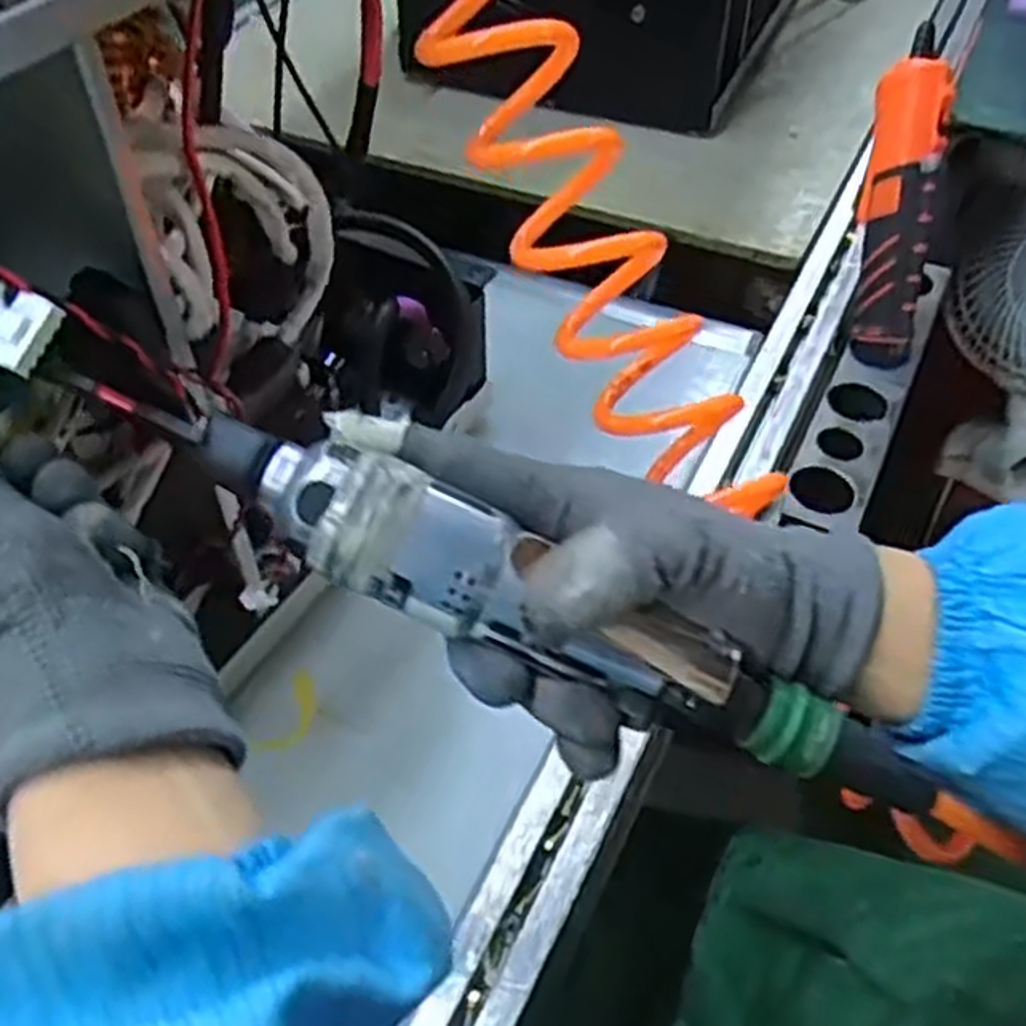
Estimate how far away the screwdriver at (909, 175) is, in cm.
69.6
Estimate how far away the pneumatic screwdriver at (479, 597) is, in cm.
31.2
